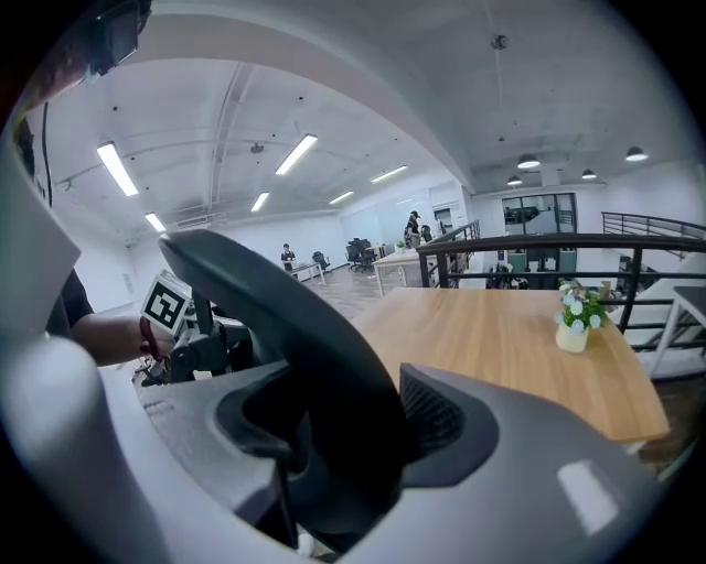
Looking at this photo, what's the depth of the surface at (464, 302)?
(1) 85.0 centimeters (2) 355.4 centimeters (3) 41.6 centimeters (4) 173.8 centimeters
1
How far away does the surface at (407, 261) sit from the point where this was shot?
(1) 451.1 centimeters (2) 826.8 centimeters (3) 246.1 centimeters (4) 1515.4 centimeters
3
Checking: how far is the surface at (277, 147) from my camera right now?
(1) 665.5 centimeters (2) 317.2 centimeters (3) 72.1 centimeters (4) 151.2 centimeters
2
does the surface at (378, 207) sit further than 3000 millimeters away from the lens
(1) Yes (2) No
1
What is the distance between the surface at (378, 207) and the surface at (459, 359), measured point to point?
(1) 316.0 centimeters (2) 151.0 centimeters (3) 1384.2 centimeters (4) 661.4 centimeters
4
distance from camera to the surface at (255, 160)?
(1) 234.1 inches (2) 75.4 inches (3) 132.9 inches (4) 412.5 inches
3
